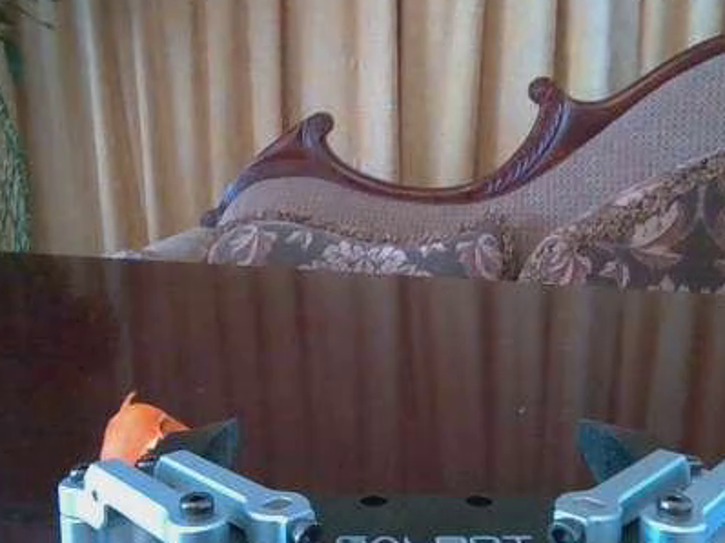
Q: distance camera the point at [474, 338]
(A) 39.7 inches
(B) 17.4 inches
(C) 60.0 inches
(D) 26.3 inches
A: (B)
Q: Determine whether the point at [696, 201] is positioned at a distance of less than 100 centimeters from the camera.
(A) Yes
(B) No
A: (B)
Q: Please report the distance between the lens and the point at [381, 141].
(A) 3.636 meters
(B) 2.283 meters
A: (B)
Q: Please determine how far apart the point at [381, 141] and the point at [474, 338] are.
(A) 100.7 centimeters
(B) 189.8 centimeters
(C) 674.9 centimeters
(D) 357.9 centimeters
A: (B)
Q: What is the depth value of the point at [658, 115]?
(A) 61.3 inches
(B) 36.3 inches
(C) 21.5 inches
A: (A)
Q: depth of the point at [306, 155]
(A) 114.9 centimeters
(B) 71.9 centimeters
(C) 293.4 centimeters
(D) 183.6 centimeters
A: (D)
